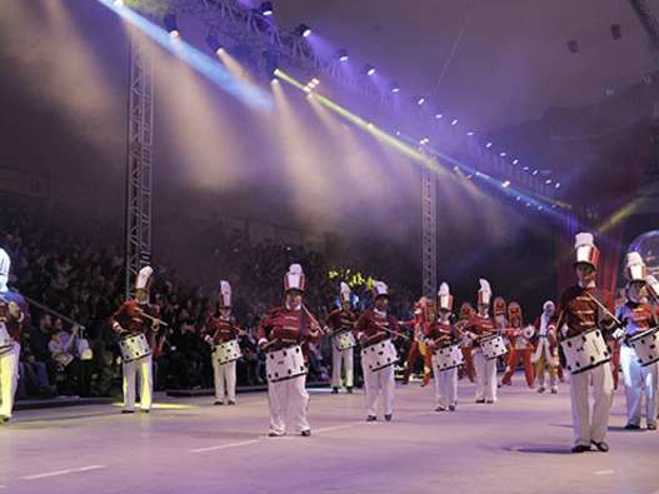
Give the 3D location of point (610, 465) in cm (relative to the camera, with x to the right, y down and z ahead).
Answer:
(251, 195, 822)

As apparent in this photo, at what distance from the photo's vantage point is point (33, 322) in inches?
707

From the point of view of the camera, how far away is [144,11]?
17.3m

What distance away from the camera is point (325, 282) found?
29604 mm

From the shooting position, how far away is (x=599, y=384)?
938 cm

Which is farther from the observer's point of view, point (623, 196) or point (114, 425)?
point (623, 196)

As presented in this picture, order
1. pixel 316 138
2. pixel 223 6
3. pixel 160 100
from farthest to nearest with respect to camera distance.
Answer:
pixel 316 138 > pixel 160 100 > pixel 223 6

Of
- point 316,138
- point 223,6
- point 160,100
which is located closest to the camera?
point 223,6

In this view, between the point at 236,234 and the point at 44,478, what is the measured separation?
66.5 feet

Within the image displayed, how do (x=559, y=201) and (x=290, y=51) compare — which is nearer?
(x=290, y=51)

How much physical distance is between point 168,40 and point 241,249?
7.19 meters

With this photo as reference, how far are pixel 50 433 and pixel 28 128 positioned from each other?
41.8ft

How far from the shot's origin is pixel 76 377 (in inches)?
692

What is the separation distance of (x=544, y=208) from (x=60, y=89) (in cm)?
2213

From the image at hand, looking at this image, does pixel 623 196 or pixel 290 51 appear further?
pixel 623 196

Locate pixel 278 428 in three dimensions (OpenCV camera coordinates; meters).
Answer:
(-0.61, 2.17, 11.09)

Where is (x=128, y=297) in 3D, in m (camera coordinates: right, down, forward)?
(-3.66, 0.91, 16.86)

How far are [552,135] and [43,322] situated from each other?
25.0 meters

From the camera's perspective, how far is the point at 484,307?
18675 mm

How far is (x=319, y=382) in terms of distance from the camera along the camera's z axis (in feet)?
80.7

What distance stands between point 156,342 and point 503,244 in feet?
81.9

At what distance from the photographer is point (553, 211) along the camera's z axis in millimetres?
38731

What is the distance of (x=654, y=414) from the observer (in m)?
11.9
